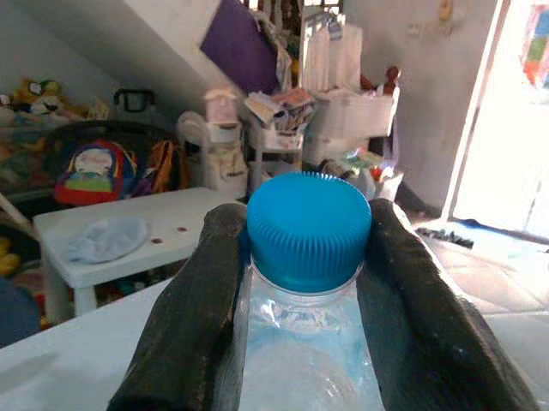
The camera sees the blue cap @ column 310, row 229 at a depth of 77 mm.
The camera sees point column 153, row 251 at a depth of 996 mm.
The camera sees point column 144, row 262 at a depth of 966 mm.
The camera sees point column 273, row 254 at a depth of 77 mm.
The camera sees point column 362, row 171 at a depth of 1403 mm.
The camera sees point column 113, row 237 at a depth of 1011 mm.
